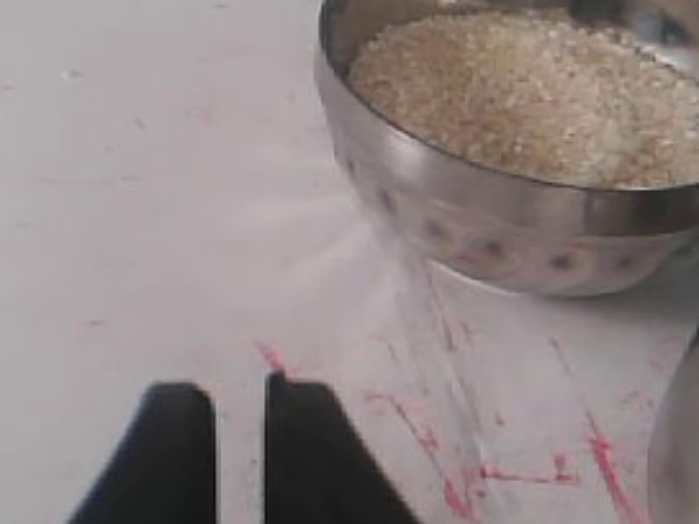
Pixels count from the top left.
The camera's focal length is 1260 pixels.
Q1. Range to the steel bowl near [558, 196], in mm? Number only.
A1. 374

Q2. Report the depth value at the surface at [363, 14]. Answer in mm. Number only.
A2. 463

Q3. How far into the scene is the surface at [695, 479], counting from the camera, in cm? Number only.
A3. 34.0

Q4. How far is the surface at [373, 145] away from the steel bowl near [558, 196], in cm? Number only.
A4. 6.0

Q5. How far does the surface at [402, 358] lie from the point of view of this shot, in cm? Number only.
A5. 40.9

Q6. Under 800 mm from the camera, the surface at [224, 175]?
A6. Yes

